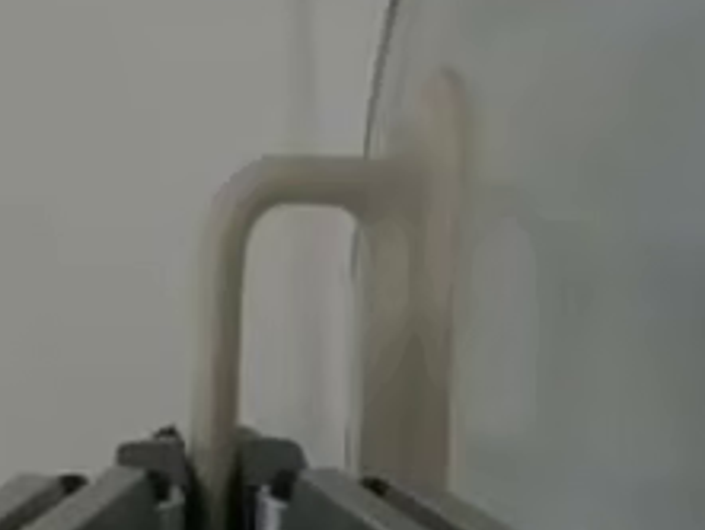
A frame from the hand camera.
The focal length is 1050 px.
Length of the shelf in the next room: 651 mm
1. How far back from the lens is the surface at [575, 30]?
approximately 0.342 m
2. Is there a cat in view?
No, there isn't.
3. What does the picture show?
Grey gripper jaws are around a curved, cream-coloured bar attached to a pale, smooth surface.
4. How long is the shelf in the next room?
The shelf in the next room is 651 mm long.
5. camera to the cream handle @ [298, 308] distance pls
approximately 0.549 m
6. Please report the distance between the lens and the surface at [132, 387].
approximately 0.548 m
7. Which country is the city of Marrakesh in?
Morocco
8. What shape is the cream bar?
Bent, like an upside-down U
